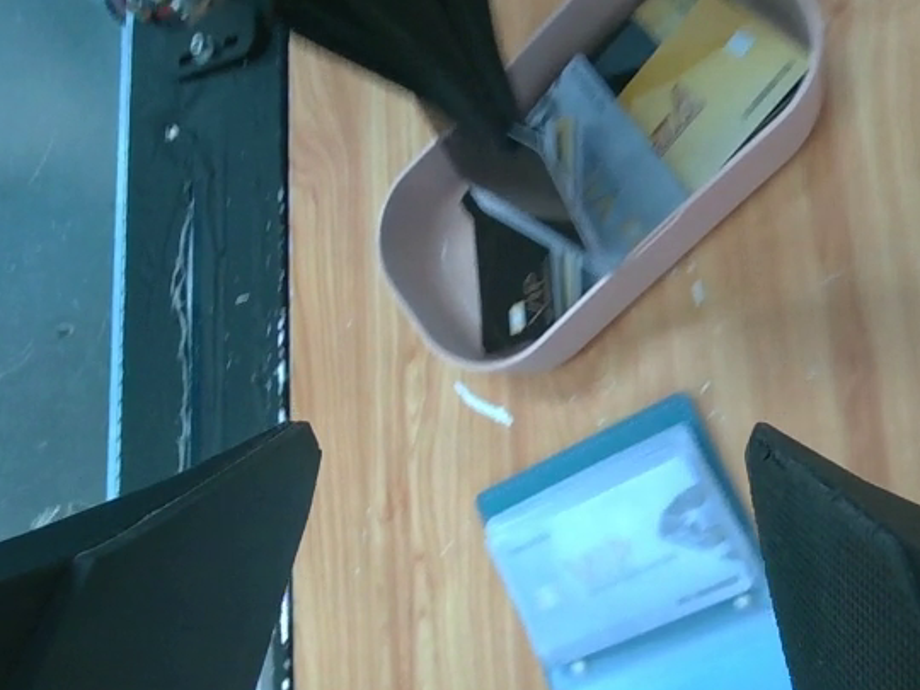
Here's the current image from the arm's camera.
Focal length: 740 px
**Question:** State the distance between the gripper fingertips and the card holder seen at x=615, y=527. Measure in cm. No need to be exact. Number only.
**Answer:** 14

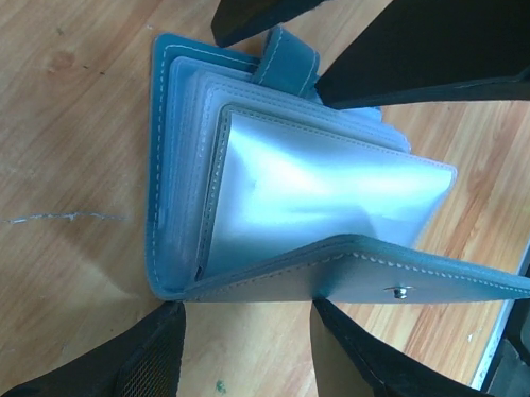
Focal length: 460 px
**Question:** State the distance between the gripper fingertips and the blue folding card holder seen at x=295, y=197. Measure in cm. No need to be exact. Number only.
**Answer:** 4

